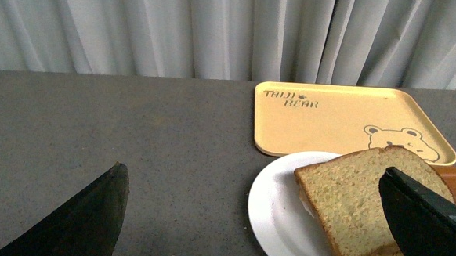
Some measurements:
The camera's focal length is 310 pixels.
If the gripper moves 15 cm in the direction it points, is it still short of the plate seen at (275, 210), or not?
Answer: yes
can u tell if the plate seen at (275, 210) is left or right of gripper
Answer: right
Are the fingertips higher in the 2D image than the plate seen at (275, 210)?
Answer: yes
